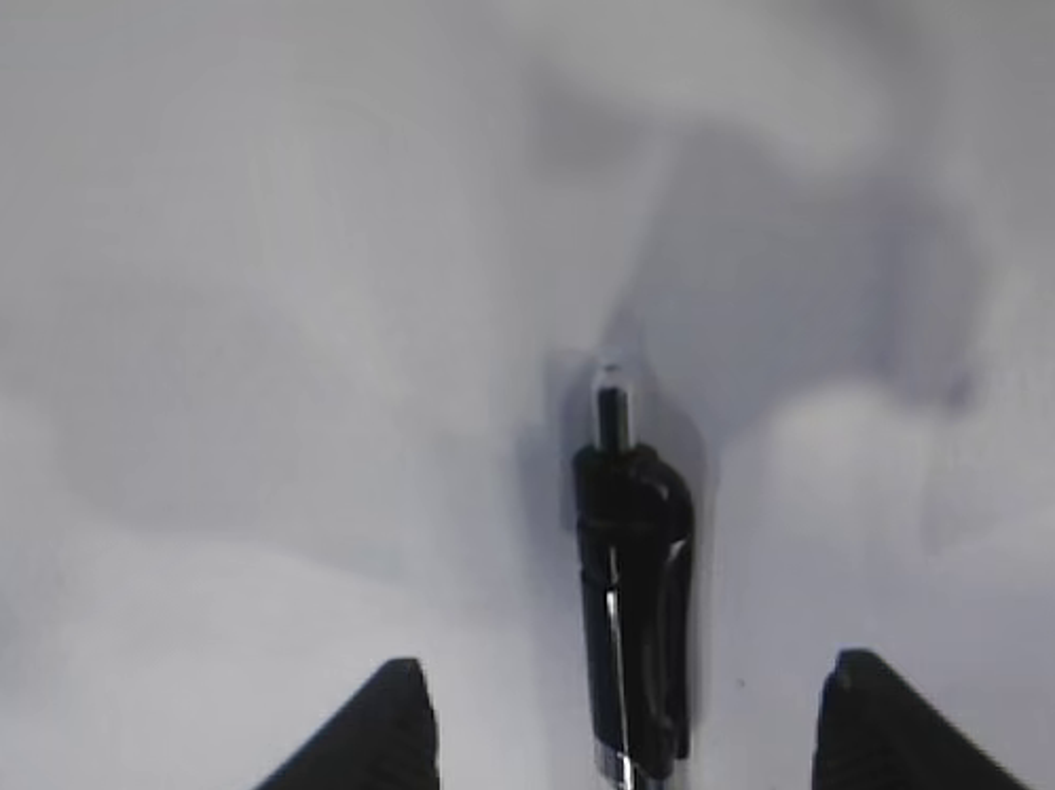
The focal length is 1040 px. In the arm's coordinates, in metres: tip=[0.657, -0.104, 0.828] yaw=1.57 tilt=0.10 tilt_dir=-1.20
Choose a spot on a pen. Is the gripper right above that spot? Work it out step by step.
Pen: at (639, 700)
Spot straight below the gripper: (629, 589)
Gap right in the image: about 0.002 m
Gap up in the image: about -0.017 m
Image right, in the arm's axes = (cos(yaw), sin(yaw)) = (cos(1.57), sin(1.57)) = (0.001, 1.000)
Image up, in the arm's axes = (-sin(yaw), cos(yaw)) = (-1.000, 0.001)
Move = gap right * image right + gap up * image up = 0.002 * (0.001, 1.000) + (-0.017) * (-1.000, 0.001) = (0.017, 0.002) m
Goal = tip + move = (0.657, -0.104) + (0.017, 0.002) = (0.674, -0.102) m
Distance to move = sqrt(0.017^2 + 0.002^2) = 0.017 m
Lined up (within 0.02 m)? 0.017 < 0.02, so yes
